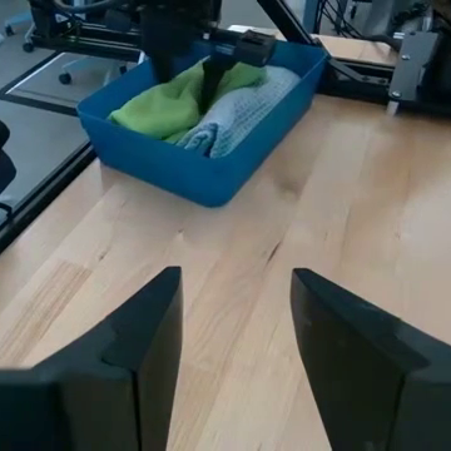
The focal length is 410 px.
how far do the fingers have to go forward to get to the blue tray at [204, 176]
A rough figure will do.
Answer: 27 cm
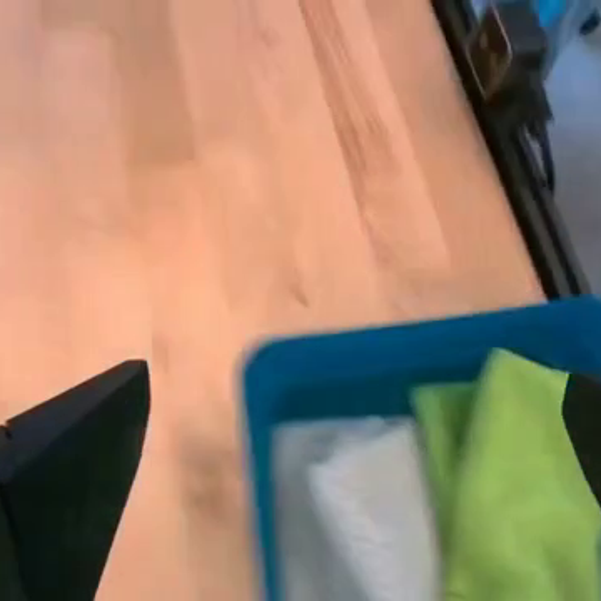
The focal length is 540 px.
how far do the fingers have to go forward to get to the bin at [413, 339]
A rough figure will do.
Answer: 17 cm
